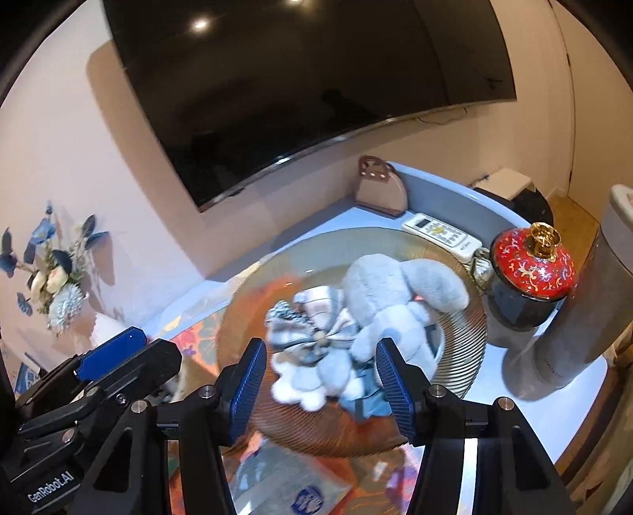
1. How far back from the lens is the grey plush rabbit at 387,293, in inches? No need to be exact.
8 in
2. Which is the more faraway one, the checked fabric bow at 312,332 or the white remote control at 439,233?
The white remote control
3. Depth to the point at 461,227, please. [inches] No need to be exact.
13 in
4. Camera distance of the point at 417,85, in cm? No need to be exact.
33 cm
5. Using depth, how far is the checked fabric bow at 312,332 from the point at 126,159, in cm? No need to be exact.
42 cm
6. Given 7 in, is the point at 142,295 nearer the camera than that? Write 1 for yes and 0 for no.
0
